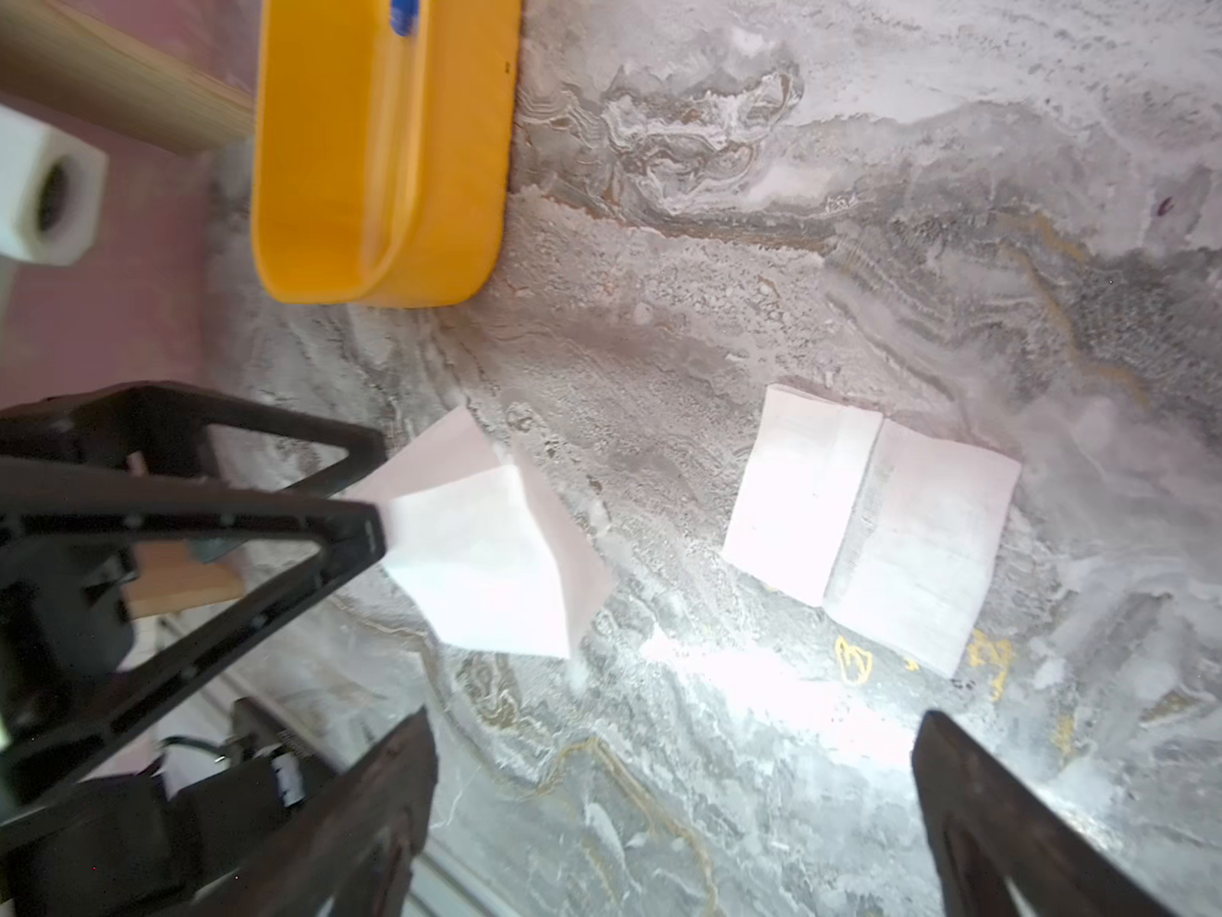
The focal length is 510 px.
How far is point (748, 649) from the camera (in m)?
0.219
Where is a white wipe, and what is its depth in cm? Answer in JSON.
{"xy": [816, 437], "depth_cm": 20.5}
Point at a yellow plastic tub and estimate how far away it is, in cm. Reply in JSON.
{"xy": [383, 109], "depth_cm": 35.2}
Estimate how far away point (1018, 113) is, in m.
0.172
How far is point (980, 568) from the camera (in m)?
0.176
